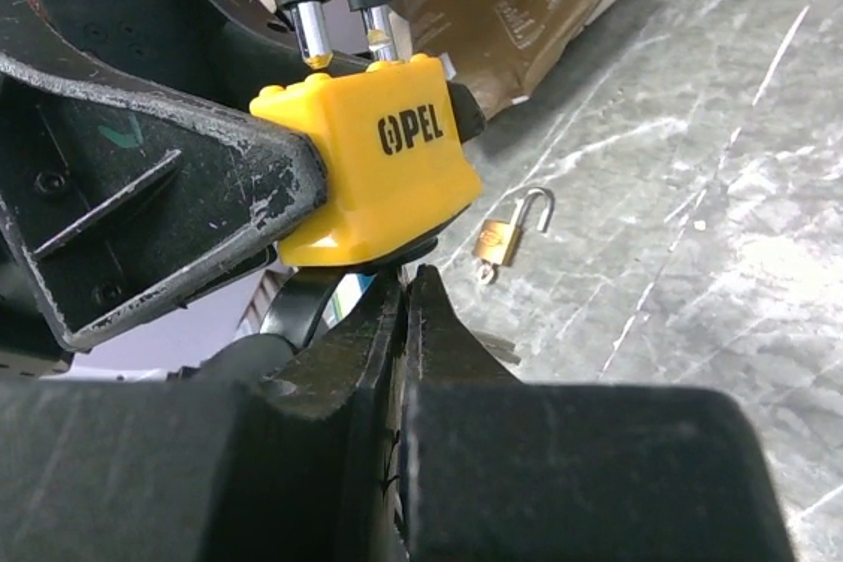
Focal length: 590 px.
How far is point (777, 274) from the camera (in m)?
0.294
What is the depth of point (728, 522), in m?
0.029
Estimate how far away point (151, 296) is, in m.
0.125
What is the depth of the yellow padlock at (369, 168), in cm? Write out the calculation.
Physical span ≈ 3.4 cm
Edge pixels: (351, 77), (387, 252)
Span in pixels = sqrt((387 - 351)^2 + (252 - 77)^2) = 179 px
Distance = focal length * physical span / span in pixels = 590 * 3.4 / 179 = 11.2 cm
